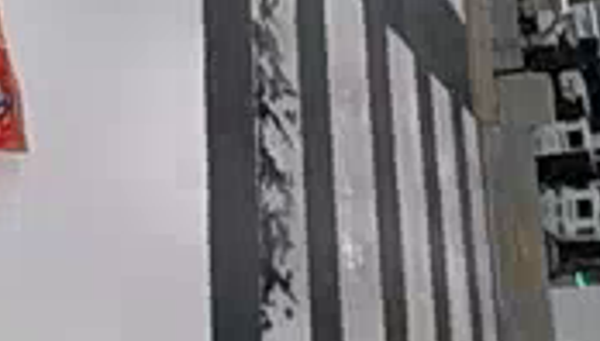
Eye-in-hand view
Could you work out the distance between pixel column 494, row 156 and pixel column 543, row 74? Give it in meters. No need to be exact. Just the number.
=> 0.8
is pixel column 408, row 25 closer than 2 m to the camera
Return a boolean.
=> false
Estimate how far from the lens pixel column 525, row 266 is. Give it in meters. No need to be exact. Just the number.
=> 7.2
